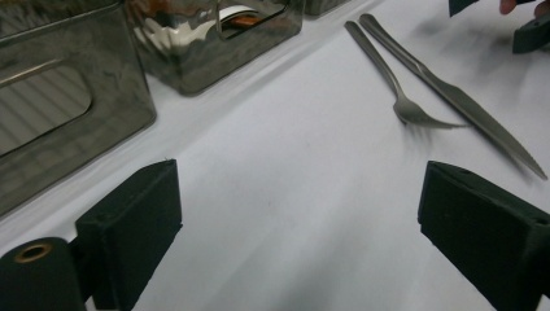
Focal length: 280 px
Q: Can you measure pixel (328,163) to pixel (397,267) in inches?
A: 2.7
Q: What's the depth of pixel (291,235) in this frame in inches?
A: 5.8
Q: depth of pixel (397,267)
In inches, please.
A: 5.5
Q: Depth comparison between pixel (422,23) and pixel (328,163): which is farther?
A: pixel (422,23)
